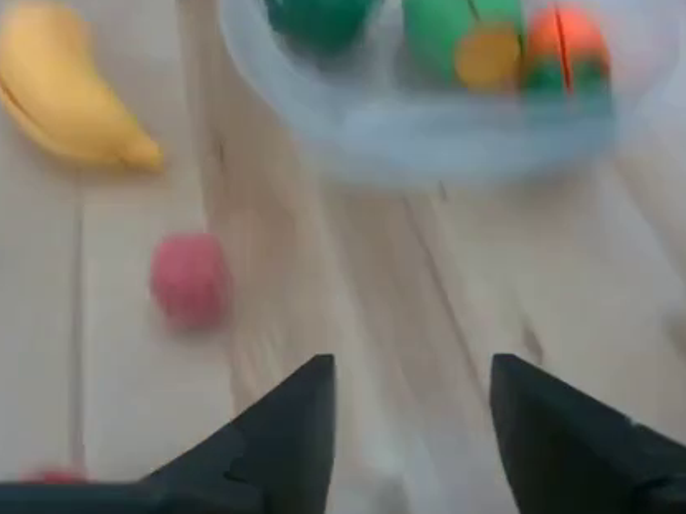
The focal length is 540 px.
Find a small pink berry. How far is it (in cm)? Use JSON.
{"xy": [187, 271], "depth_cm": 16.2}
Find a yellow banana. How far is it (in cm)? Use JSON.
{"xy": [66, 108], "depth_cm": 18.9}
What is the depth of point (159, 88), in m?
0.237
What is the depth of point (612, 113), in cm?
18.6
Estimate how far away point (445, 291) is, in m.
0.195
